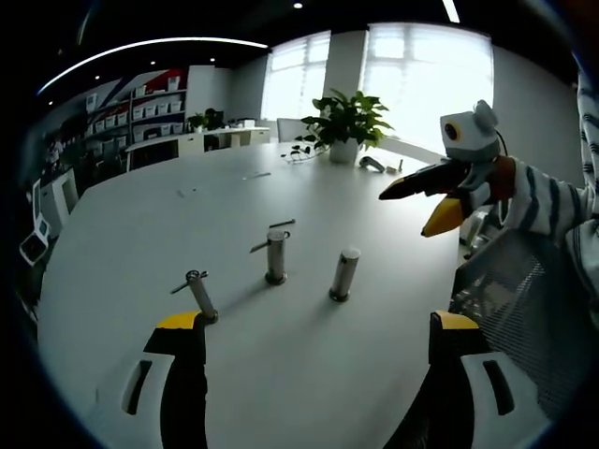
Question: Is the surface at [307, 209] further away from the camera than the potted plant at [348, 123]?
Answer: no

